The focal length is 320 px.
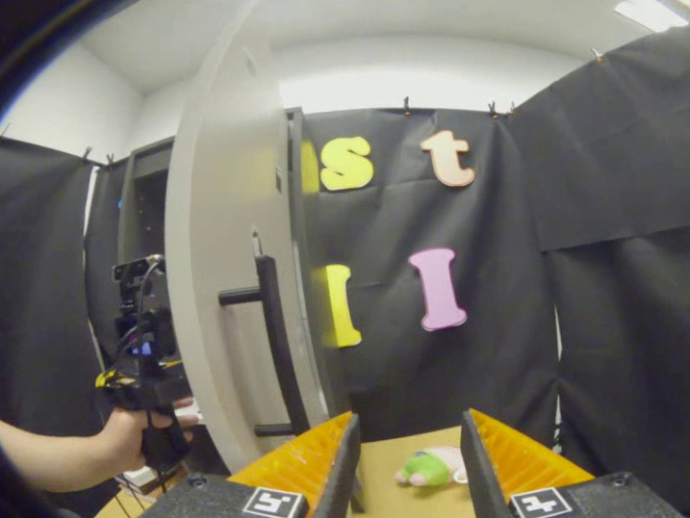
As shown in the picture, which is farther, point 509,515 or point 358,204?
point 358,204

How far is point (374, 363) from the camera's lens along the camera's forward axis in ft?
3.153

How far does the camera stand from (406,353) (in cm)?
95.3

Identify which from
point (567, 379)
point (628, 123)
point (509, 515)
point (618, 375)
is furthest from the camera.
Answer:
point (567, 379)

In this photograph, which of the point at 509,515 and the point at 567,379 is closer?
the point at 509,515

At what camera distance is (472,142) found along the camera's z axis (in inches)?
39.82

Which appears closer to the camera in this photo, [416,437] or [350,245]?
[416,437]

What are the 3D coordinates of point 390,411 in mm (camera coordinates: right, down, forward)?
(137, 594, 935)

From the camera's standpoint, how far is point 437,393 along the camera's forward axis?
3.033 feet

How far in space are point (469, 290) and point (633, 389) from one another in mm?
663

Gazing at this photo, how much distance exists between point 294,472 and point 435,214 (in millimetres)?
1006

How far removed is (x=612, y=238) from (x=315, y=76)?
4.334ft

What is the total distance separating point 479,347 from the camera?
36.34 inches

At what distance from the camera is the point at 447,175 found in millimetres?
1006

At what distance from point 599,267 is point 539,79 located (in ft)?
3.407

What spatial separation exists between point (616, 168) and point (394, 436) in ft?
3.964

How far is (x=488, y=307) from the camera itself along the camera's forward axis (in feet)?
3.071

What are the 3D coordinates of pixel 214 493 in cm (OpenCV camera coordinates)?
(-4.6, 7.5, 6.0)

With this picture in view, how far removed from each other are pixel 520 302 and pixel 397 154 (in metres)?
0.735

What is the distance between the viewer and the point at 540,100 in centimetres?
76.0

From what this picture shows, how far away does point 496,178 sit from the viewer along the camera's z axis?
98.0 cm

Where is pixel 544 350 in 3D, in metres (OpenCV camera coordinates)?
(0.697, 0.360, 0.877)

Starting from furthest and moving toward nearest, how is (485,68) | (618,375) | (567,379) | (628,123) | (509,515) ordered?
(485,68) → (567,379) → (618,375) → (628,123) → (509,515)
